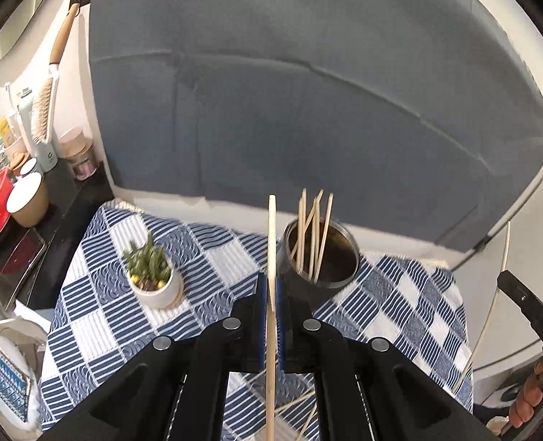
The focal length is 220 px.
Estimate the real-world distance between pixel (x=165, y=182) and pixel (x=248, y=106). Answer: 9.8 inches
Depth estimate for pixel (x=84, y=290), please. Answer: 11.0 inches
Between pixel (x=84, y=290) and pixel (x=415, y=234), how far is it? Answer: 31.3 inches
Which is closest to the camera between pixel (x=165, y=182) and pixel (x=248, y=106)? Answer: pixel (x=248, y=106)
